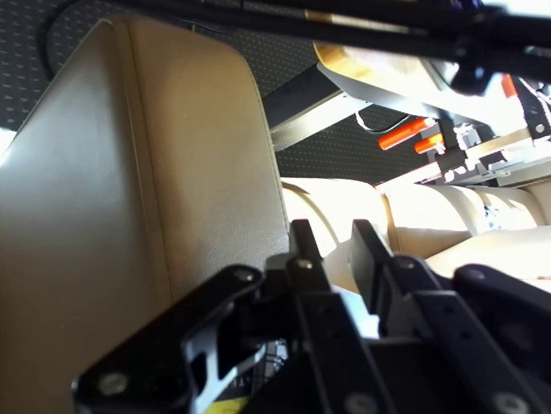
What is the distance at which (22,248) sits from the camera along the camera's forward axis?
33.3 cm

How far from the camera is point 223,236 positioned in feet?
0.74

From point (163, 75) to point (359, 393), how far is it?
198 mm

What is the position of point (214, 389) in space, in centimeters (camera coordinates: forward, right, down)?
(10.7, -1.6, 4.7)

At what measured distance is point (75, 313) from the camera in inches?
10.04

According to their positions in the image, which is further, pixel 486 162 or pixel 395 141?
pixel 486 162

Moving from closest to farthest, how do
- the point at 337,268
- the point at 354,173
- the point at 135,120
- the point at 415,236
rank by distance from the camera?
1. the point at 135,120
2. the point at 337,268
3. the point at 415,236
4. the point at 354,173

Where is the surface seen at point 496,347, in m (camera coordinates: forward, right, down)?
(0.089, 0.045, 0.029)

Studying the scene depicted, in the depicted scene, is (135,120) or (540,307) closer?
(540,307)

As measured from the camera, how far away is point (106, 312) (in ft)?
0.74

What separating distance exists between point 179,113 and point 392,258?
14.3 cm

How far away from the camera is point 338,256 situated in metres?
0.65

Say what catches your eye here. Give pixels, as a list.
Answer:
- book (229, 406)

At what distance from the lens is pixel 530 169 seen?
187.2 cm

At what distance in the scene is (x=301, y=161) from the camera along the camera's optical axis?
4.659ft

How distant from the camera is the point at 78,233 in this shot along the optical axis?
0.25 metres

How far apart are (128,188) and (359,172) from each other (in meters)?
1.50

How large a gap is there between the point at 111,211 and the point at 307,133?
0.41m
